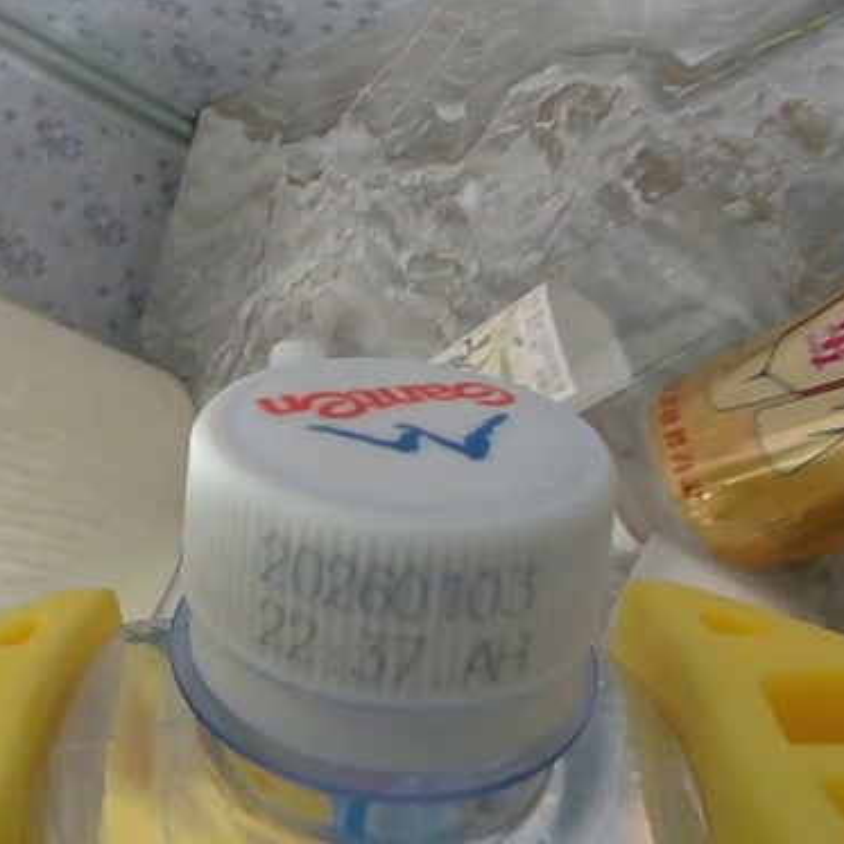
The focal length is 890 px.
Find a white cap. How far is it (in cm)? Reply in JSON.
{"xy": [397, 521], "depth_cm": 7.0}
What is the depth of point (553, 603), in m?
0.074
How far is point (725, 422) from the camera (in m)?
0.267
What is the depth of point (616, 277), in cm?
39.7
